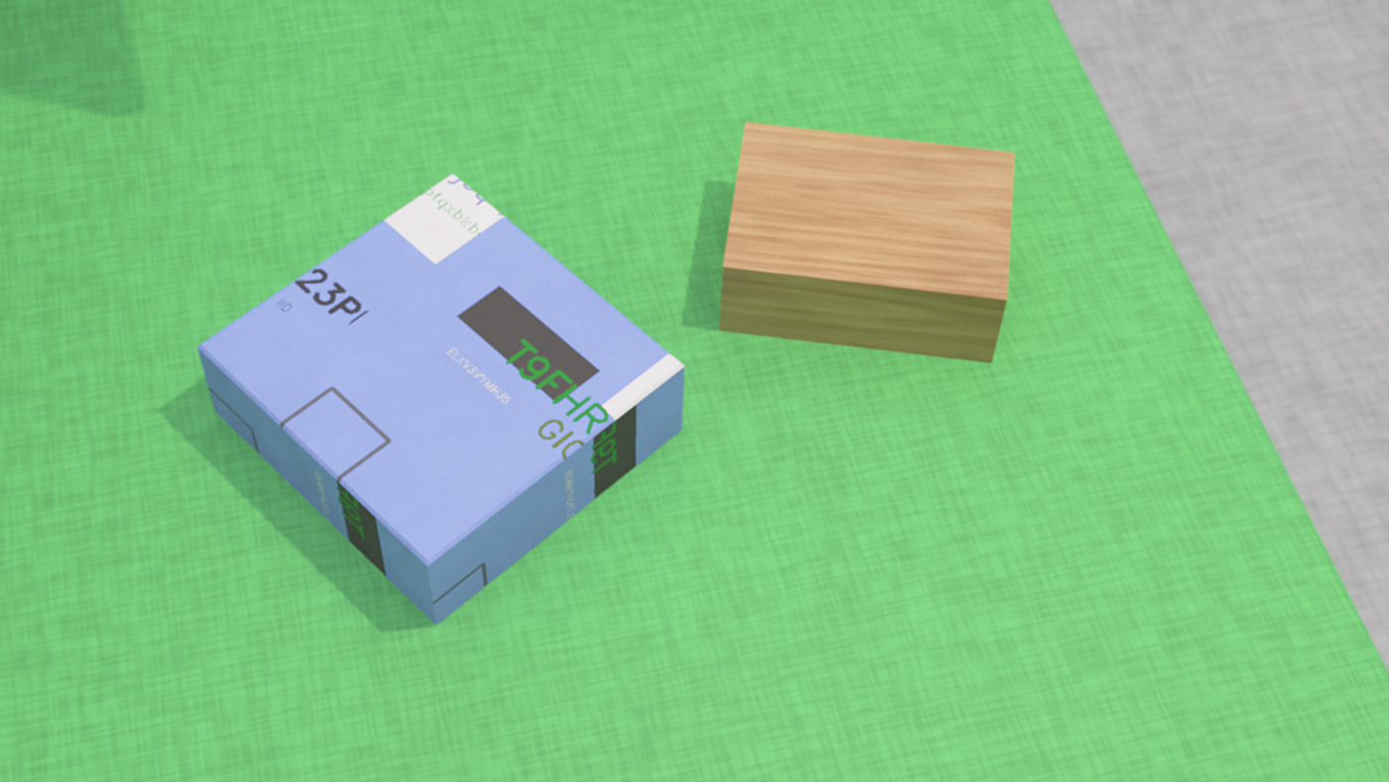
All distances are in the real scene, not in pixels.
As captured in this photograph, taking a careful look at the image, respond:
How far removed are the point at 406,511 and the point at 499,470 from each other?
2.4 cm

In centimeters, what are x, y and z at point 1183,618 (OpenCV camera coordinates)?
(11.8, 5.5, 49.7)

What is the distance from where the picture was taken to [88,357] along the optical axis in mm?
534

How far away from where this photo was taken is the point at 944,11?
618 millimetres

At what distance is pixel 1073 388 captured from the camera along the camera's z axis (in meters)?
0.537

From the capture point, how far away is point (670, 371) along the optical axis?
50.1 cm

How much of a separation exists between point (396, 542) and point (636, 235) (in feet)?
0.423

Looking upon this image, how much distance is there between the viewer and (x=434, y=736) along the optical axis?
0.474 meters

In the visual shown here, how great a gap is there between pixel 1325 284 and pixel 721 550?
3.735ft

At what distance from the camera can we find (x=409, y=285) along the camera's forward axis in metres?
0.514

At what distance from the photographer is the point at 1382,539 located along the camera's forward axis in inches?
55.39

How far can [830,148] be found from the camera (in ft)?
1.797

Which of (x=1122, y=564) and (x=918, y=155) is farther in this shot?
(x=918, y=155)

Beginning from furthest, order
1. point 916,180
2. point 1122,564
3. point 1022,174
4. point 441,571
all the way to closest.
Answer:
1. point 1022,174
2. point 916,180
3. point 1122,564
4. point 441,571

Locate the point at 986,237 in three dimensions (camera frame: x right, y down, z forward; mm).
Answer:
(75, -40, 531)

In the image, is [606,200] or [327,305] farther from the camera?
[606,200]

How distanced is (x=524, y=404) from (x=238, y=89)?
16.0cm
